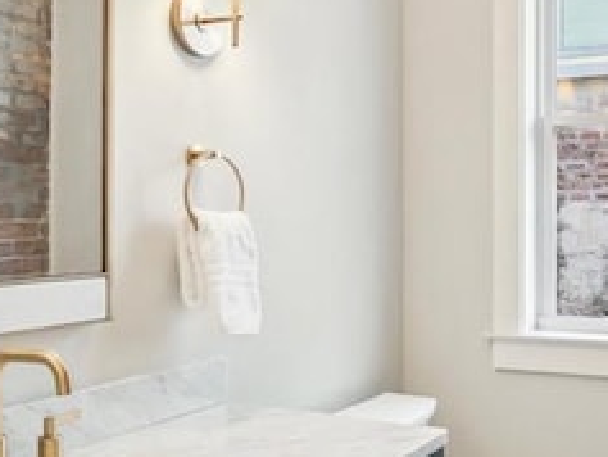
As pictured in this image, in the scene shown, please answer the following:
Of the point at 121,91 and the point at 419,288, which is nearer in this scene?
the point at 121,91

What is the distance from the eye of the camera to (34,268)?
5.20 ft

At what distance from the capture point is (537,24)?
2.60m

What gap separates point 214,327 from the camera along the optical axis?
198cm

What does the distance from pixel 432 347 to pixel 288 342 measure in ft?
2.12

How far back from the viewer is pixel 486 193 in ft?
8.57

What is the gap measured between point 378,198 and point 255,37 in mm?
716

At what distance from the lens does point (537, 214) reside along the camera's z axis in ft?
8.56

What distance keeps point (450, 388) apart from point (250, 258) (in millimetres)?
1043

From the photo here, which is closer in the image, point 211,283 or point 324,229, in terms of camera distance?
point 211,283

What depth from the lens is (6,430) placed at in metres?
1.52

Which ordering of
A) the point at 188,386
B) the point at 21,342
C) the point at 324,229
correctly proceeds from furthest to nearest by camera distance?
the point at 324,229 → the point at 188,386 → the point at 21,342

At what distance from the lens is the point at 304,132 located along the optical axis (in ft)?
7.51

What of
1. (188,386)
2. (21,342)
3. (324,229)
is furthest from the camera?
(324,229)

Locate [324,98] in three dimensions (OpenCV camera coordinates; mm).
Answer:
(67, -356, 2375)

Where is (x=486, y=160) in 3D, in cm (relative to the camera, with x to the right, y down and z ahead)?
(57, -21, 261)

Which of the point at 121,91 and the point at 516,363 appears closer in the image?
the point at 121,91

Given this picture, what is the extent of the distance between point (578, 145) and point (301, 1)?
0.96 m

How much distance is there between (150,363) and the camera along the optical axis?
1824 millimetres

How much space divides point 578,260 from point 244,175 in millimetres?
1126

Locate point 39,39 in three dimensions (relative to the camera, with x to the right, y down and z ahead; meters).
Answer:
(-0.45, -0.33, 1.60)

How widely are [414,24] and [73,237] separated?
1492 millimetres

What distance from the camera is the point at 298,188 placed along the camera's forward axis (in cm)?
228
